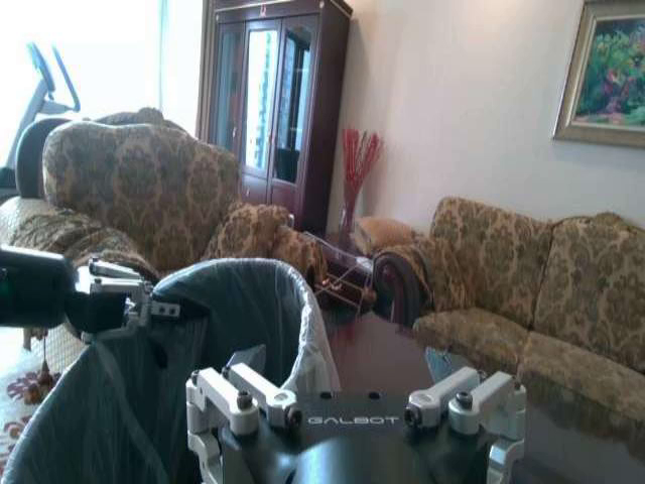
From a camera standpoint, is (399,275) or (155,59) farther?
(155,59)

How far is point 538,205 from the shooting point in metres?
2.303

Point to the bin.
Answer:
(238, 304)

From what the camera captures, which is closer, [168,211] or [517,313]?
[168,211]

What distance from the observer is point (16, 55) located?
2.451 m

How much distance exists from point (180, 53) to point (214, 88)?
423mm

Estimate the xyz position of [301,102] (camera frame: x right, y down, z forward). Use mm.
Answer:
(-219, -1006, 3037)

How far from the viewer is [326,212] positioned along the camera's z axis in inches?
131.80

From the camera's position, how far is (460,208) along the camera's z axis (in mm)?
2339

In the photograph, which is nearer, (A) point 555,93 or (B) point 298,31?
(A) point 555,93

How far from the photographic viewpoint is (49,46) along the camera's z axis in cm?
205.5

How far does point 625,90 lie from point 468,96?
3.032 feet

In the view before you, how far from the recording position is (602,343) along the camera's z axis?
182.0 centimetres

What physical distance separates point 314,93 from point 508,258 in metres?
1.852

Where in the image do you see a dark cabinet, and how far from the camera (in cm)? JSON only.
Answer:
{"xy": [277, 101], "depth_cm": 318.4}

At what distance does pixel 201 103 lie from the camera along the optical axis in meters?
3.815

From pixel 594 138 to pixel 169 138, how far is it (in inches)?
102.35

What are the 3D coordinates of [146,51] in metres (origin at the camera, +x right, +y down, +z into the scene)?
(-1.834, -1.502, 3.345)

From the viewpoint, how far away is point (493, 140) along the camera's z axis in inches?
96.65
